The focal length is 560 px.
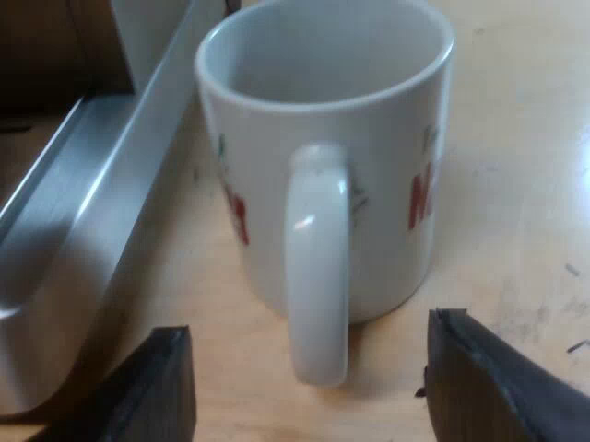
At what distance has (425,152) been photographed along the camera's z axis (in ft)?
0.578

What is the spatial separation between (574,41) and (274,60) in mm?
244

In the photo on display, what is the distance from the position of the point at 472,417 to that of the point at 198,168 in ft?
0.744

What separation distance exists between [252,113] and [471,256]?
12.3 centimetres

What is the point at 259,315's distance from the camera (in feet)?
0.731

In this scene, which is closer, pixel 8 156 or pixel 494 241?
pixel 8 156

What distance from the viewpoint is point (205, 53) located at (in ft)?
0.591

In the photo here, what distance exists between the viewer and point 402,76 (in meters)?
0.203

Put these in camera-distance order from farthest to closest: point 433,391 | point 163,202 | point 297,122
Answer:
point 163,202 > point 297,122 > point 433,391

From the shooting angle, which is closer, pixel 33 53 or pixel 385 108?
pixel 385 108

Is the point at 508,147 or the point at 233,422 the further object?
the point at 508,147

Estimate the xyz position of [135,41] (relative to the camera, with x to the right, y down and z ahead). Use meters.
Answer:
(-0.075, -0.085, 0.254)

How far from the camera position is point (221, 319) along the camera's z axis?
0.223 metres

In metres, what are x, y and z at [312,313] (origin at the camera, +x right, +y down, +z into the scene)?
(0.003, 0.022, 0.148)

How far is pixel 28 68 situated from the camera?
24.8cm

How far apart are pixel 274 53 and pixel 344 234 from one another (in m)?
0.096

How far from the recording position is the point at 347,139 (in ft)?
0.517

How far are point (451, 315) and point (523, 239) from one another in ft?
0.440

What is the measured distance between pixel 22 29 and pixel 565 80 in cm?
28.4

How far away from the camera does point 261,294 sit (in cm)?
22.3

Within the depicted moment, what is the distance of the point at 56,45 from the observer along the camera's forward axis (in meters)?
0.241

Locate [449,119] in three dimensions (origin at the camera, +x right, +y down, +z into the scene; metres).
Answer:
(0.080, -0.062, 0.312)

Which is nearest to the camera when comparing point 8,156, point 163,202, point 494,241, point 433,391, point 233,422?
point 433,391
